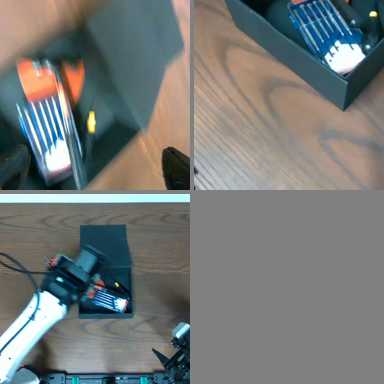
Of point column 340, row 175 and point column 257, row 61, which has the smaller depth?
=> Point column 340, row 175.
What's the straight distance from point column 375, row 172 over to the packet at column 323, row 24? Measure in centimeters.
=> 20 centimeters.
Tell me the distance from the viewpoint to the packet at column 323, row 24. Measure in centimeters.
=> 37 centimeters.
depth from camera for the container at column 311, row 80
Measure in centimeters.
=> 34 centimeters.
